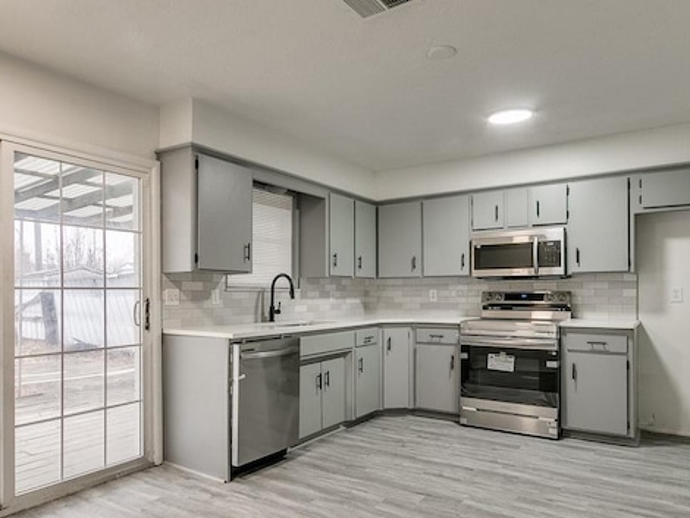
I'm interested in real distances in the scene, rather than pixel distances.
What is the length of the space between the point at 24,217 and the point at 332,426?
101 inches

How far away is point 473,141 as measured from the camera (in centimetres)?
415

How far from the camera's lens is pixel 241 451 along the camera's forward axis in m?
3.06

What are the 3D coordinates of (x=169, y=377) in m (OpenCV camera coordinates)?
(-1.20, 0.82, 3.41)

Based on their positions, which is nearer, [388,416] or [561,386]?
[561,386]

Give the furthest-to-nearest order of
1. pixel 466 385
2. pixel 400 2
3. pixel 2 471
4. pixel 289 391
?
1. pixel 466 385
2. pixel 289 391
3. pixel 2 471
4. pixel 400 2

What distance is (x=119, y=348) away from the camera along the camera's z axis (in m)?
3.29

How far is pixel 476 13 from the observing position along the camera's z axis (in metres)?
2.30

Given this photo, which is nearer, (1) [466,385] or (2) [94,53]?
(2) [94,53]

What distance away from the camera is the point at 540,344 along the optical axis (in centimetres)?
385

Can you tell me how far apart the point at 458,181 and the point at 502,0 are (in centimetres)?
251

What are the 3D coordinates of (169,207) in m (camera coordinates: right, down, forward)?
(-1.18, -0.34, 3.47)

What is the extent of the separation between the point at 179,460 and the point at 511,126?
11.1ft

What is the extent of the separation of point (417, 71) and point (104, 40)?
164 centimetres

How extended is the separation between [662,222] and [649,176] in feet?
1.47

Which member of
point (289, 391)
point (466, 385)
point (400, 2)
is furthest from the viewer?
point (466, 385)

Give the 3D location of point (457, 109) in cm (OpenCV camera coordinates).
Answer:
(79, -103, 346)

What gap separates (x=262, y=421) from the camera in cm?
321

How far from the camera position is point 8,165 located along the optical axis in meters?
2.80

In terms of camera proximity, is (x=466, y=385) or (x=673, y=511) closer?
(x=673, y=511)

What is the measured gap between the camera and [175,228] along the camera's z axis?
11.2ft

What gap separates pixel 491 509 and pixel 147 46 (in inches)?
119

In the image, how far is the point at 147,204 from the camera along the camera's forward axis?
3462mm
